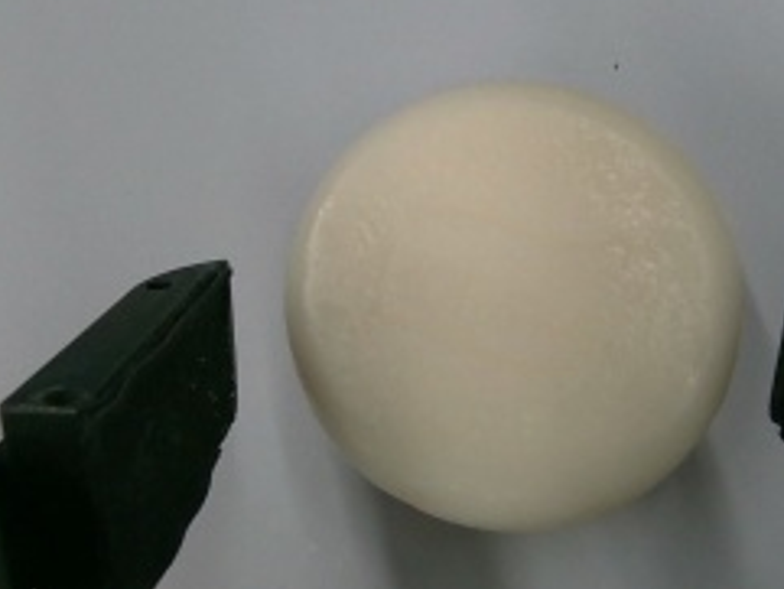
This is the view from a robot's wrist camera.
Any idea how wide the round cream-white soap bar at (x=515, y=284) is? Answer: Around 6.0 cm.
